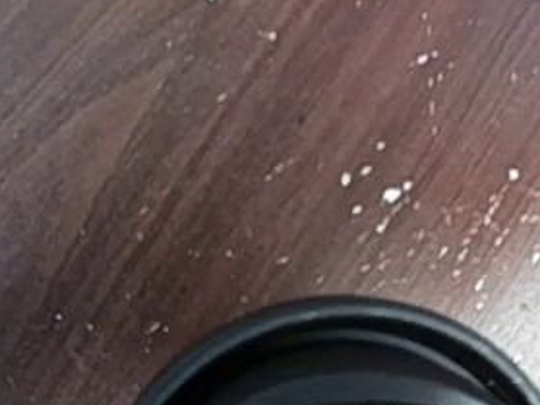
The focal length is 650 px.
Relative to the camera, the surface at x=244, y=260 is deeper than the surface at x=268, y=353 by 97 mm.
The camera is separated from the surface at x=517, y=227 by 207 mm.
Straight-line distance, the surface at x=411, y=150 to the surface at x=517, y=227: 45 mm.
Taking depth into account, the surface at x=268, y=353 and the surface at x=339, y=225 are 105 mm apart.
